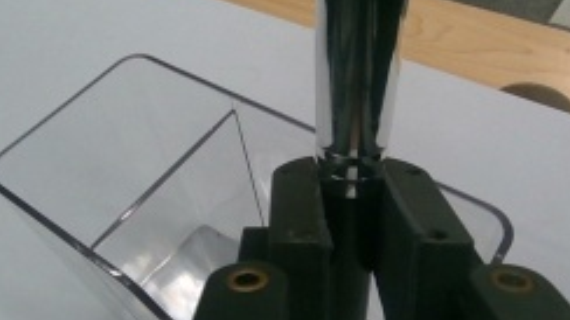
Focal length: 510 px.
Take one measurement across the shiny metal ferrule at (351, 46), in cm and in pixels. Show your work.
Physical size ≈ 1.3 cm
Edges: (316, 46), (395, 48)
Apparent size = √((395 − 316)² + (48 − 46)²) = 79 px
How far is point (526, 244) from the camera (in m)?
0.223
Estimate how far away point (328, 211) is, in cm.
9.9
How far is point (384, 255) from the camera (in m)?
0.093
